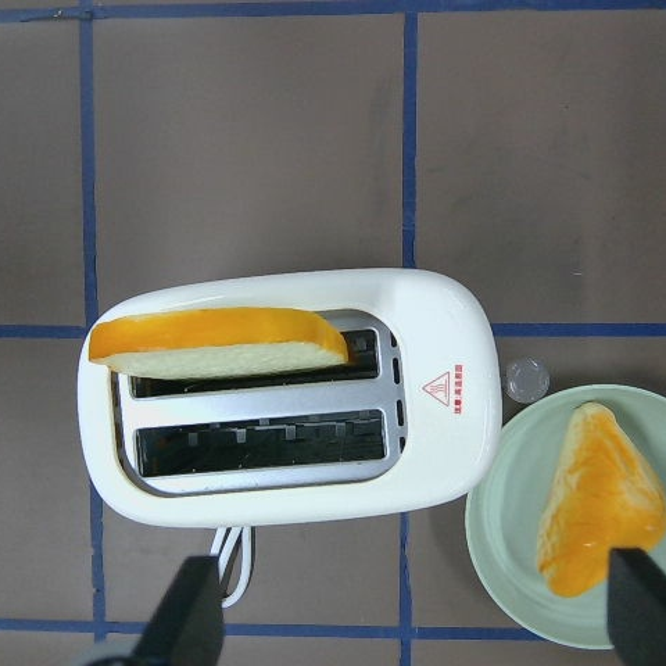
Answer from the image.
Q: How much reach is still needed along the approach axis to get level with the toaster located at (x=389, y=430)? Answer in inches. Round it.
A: 7 inches
